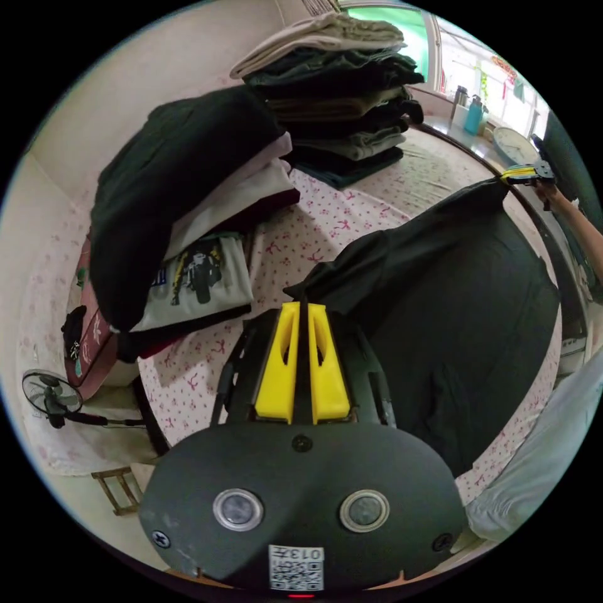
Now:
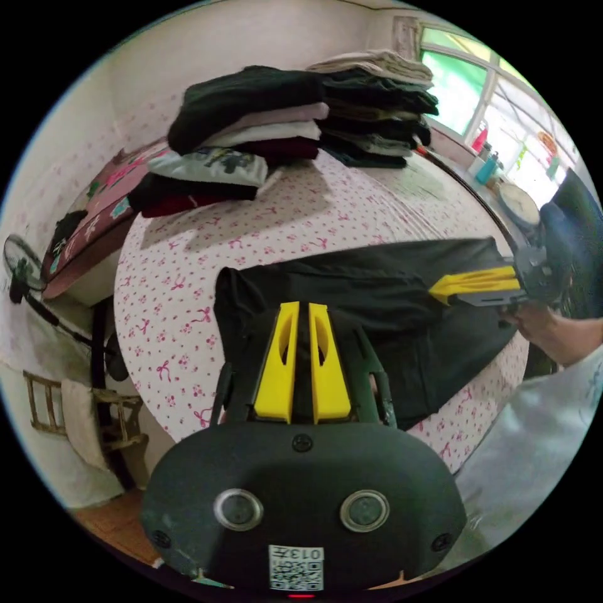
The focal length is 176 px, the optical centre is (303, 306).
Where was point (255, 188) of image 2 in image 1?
[245, 306]
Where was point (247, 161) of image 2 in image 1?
[218, 263]
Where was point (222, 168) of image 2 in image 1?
[193, 297]
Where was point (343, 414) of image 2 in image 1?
on the gripper
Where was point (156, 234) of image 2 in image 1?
[166, 368]
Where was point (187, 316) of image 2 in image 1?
hidden
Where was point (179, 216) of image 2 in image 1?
[178, 342]
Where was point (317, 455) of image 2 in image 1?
on the gripper
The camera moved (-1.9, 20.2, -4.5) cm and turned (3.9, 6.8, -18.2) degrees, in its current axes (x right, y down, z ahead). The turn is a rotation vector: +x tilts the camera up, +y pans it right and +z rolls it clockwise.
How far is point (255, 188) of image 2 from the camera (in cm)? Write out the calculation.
In image 1: (245, 306)
Lens distortion: too large to triangulate
Depth by eye ~ 27.8 cm
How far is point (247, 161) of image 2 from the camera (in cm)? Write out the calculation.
In image 1: (218, 263)
Lens distortion: too large to triangulate
Depth by eye ~ 27.0 cm
